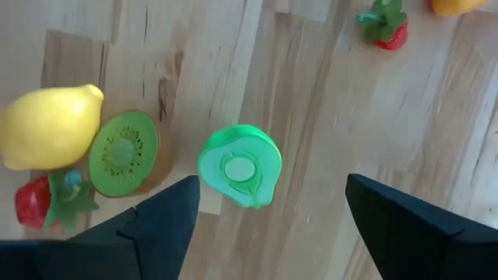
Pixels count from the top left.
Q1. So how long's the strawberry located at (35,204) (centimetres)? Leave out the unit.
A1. 2.6

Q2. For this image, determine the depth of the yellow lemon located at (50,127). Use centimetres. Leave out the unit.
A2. 12.6

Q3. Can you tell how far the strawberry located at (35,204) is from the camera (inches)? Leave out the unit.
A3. 5.3

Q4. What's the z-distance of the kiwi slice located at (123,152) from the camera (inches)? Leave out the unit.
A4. 5.2

